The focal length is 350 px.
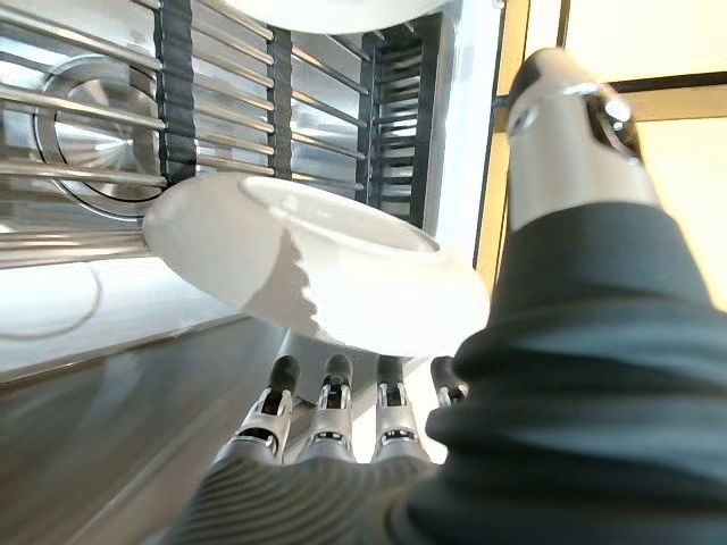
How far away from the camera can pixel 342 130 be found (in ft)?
1.109

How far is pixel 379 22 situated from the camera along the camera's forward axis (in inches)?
10.98

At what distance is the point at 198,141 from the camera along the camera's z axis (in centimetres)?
22.8

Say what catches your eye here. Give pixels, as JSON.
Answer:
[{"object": "plate", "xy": [318, 266]}]

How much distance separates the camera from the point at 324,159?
324 mm

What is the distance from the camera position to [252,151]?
26.3cm

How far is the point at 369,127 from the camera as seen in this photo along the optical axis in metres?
0.360

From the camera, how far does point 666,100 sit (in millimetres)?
355

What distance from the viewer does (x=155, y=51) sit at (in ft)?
0.659
